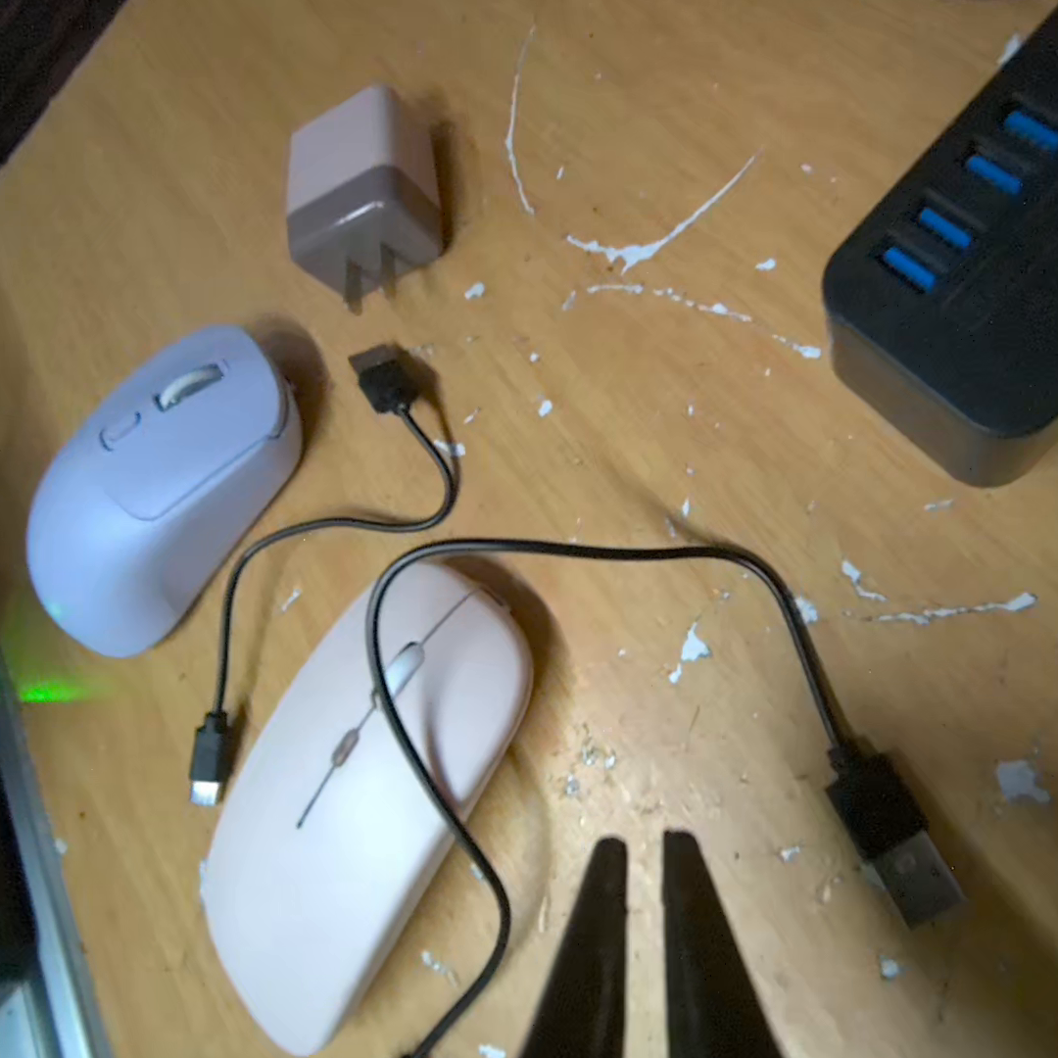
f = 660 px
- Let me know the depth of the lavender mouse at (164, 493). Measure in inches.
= 7.4
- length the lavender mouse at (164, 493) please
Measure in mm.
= 102
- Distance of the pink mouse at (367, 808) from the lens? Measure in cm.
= 14.5
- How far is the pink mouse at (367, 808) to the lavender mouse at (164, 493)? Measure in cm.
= 10.9
